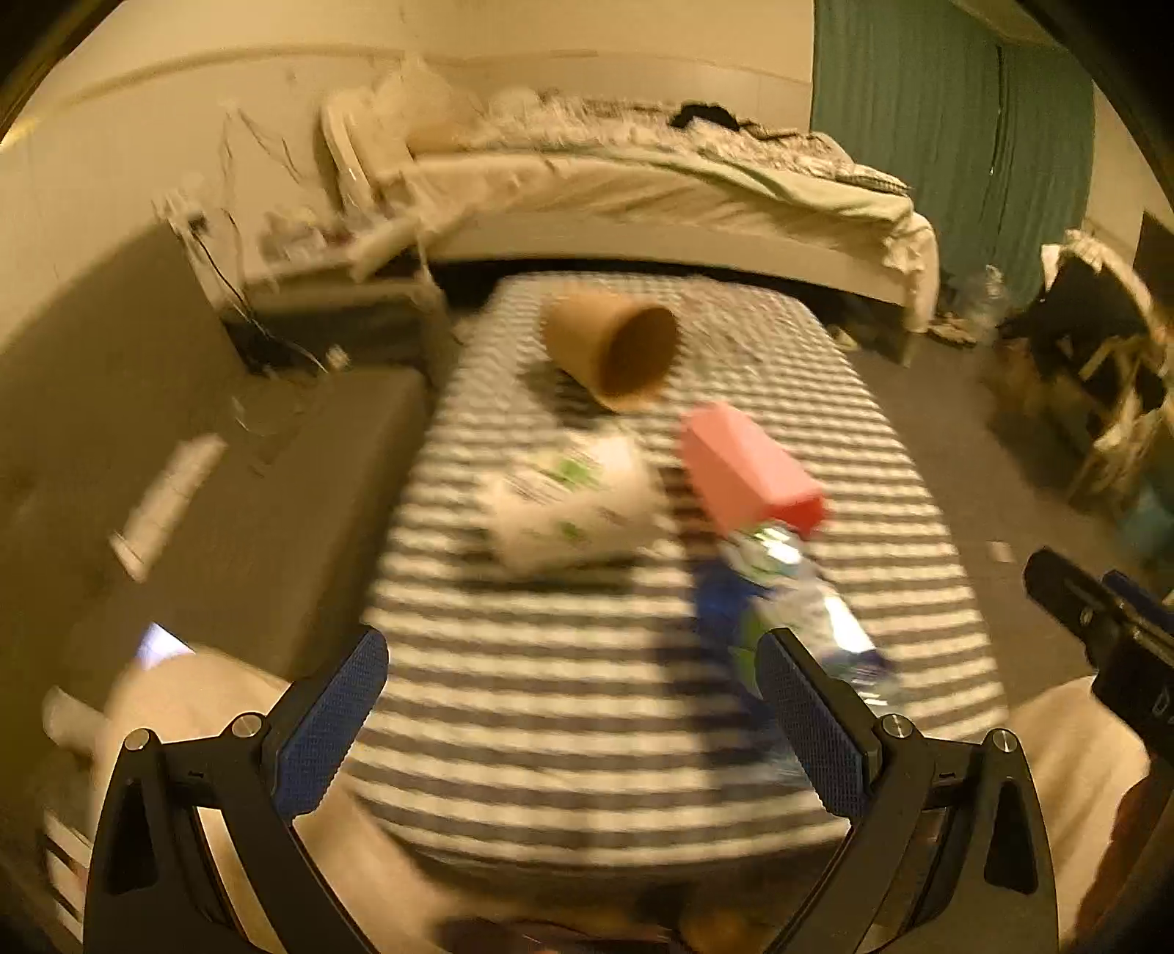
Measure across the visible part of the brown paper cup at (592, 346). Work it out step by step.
Real size ≈ 10.6 cm
Endpoints: (542, 335), (671, 364)
Apparent size = √((671 - 542)² + (364 - 335)²) = 132 px
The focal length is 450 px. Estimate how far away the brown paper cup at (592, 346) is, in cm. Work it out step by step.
Distance = focal length × real size / apparent size = 450 × 10.6 / 132 = 36.1 cm
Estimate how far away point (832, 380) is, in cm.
38.4
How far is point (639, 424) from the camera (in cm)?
33.6
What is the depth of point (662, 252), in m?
1.265
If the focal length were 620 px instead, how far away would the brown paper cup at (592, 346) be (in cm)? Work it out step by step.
Distance = focal length × real size / apparent size = 620 × 10.6 / 132 = 49.8 cm
